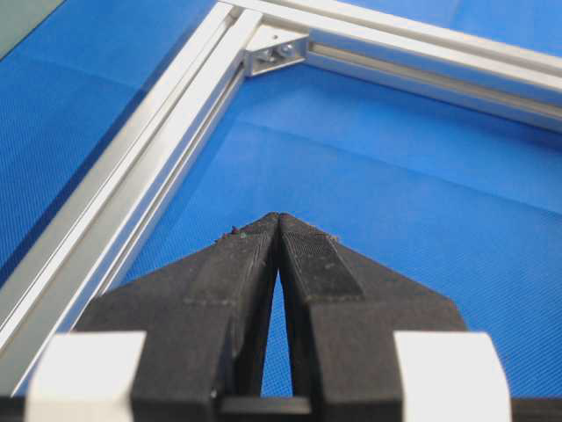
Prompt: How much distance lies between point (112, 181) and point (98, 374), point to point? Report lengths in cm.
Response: 19.6 cm

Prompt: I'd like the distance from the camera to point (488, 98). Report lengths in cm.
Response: 31.8 cm

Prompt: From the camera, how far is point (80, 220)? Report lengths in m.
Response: 0.234 m

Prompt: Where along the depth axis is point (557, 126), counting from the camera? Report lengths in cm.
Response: 31.7 cm

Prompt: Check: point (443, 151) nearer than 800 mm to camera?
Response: yes

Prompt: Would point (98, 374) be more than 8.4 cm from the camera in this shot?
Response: no

